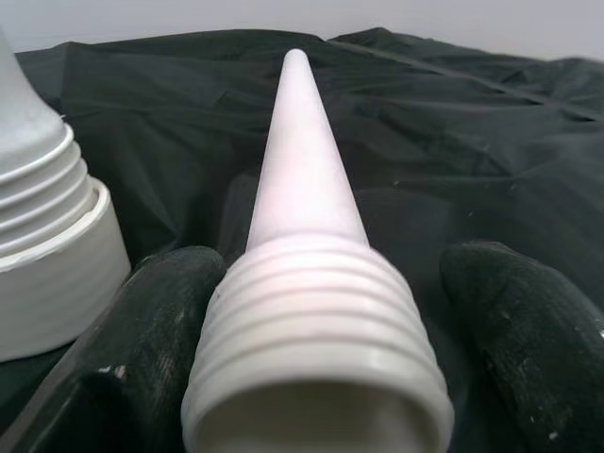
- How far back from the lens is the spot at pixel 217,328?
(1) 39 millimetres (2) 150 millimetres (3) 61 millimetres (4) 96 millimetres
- 3
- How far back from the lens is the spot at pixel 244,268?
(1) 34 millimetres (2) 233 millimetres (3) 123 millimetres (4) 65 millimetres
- 4
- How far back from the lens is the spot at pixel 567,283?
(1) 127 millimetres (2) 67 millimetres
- 2
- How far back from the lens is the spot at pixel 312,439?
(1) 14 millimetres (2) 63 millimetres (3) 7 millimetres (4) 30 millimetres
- 2
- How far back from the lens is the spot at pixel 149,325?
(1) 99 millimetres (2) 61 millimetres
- 2
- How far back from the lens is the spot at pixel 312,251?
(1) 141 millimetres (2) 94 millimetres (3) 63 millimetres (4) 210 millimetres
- 3
